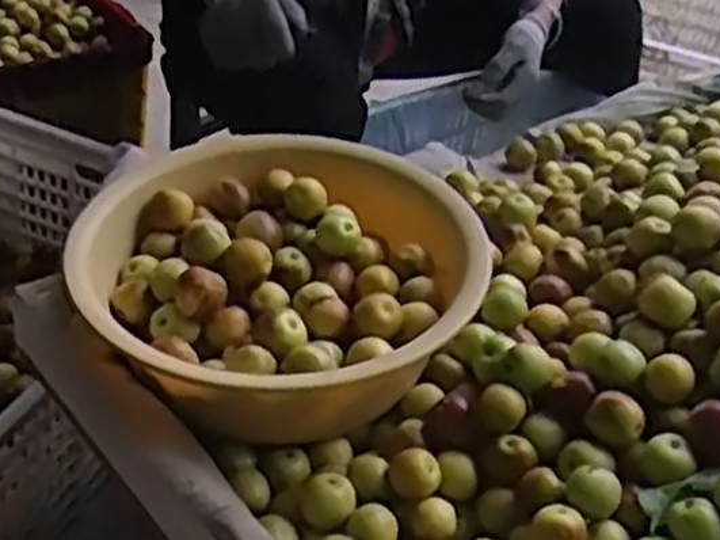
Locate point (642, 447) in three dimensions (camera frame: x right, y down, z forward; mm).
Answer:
(184, 115, 667)

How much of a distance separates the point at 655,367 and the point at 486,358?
115 millimetres

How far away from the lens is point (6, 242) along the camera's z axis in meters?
1.448

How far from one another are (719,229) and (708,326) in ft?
0.396

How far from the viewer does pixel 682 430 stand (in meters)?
0.663

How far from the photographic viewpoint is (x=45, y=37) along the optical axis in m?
1.644

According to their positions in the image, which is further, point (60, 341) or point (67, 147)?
point (67, 147)

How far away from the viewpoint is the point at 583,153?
1.200 m

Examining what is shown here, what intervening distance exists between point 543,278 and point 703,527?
0.908 feet

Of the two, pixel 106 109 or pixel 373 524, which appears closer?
pixel 373 524

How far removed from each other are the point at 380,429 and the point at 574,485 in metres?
0.152

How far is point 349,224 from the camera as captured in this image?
30.74 inches

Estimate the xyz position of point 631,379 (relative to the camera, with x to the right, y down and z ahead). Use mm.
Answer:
(184, 74, 693)

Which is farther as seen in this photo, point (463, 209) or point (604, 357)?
point (463, 209)

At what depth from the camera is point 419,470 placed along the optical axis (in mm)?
669

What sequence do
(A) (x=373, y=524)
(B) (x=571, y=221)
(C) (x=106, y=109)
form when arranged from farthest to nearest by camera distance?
1. (C) (x=106, y=109)
2. (B) (x=571, y=221)
3. (A) (x=373, y=524)

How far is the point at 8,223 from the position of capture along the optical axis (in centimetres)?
142.5

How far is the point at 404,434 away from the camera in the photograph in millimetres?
709

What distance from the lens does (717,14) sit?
7.639ft

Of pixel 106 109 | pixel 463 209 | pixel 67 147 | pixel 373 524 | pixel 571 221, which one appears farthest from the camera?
pixel 106 109

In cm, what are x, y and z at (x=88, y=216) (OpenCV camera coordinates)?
(-20.9, -4.1, 77.0)

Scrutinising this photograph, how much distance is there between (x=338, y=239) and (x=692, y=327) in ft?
0.869

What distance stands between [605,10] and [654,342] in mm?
910
